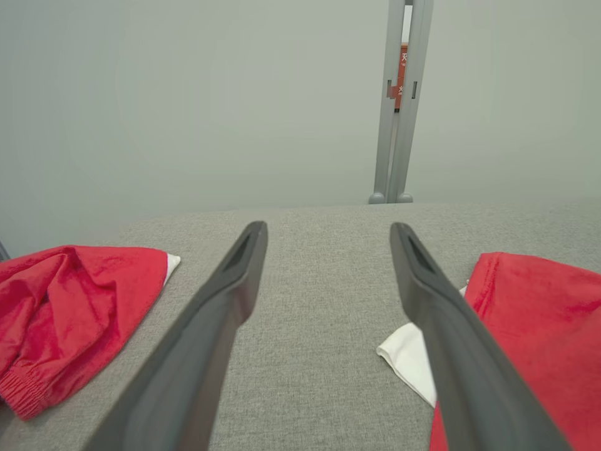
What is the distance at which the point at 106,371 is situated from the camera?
23.5cm

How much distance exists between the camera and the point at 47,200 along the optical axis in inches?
29.59

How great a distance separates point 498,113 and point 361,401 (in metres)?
0.689

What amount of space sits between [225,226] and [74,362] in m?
0.212

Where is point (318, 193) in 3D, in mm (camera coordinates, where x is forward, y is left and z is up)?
(746, -48, 81)

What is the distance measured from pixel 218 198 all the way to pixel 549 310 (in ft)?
2.194

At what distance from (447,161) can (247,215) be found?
20.38 inches

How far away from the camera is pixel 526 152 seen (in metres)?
0.677

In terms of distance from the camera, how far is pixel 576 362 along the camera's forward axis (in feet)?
0.612

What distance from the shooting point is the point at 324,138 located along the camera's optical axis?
675mm

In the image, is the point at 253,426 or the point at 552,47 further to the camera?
the point at 552,47

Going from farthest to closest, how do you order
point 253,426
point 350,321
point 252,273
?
point 350,321 > point 253,426 > point 252,273

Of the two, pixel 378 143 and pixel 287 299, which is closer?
pixel 287 299

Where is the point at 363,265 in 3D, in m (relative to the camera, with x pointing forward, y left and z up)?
(0.312, -0.066, -0.040)

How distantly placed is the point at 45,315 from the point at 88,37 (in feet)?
1.872

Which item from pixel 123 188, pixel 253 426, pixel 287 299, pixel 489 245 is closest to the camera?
pixel 253 426

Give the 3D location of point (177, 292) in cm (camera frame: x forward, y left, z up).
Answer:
(29.8, 11.6, -6.3)

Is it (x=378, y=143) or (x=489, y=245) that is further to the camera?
(x=378, y=143)

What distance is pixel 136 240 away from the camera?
1.271ft

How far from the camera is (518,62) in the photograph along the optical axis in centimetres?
57.8

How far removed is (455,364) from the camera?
61 mm

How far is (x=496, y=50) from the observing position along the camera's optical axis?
568mm

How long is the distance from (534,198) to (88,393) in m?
0.935
